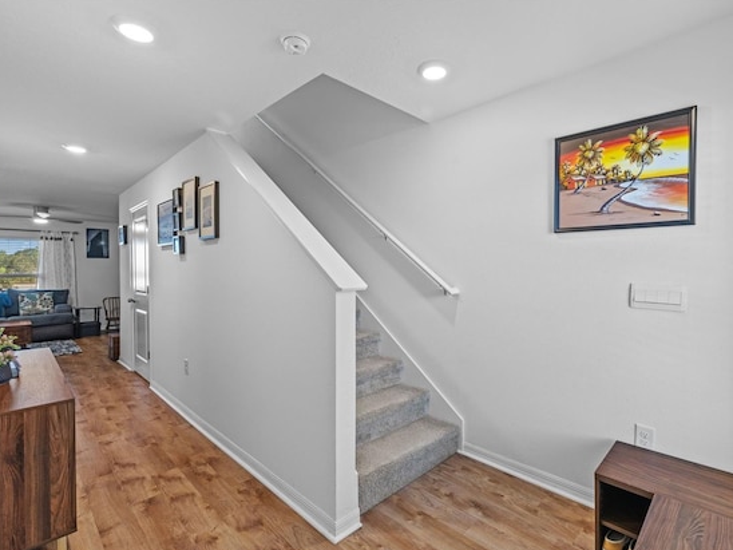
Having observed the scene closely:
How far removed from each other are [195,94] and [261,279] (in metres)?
1.12

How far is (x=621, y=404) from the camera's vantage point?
1862 millimetres

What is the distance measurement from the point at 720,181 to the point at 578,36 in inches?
33.4

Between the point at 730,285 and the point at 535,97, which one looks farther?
the point at 535,97

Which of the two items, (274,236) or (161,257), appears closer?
(274,236)

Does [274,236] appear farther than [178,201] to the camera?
No

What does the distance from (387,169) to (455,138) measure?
617 millimetres

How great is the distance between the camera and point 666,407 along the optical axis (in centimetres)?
172

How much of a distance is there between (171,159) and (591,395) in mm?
3728

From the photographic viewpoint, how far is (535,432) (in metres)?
2.18

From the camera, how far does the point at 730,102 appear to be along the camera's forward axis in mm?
1533

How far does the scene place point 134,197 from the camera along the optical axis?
15.6ft

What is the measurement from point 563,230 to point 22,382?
2.77m

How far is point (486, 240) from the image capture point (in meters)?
2.38

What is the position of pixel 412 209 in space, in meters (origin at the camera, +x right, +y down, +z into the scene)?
(0.33, -0.46, 2.80)

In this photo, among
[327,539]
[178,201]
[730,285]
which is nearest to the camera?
[730,285]

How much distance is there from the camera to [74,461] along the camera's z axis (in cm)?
180

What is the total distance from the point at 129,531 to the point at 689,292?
277 centimetres

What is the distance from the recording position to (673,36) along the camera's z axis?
166 cm

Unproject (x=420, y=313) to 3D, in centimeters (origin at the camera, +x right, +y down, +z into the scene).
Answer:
(38, 27, 278)

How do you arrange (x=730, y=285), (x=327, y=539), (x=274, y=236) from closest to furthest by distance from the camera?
(x=730, y=285)
(x=327, y=539)
(x=274, y=236)

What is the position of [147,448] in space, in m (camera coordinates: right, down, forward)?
(-1.48, 1.19, 2.82)

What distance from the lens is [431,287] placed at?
271 cm
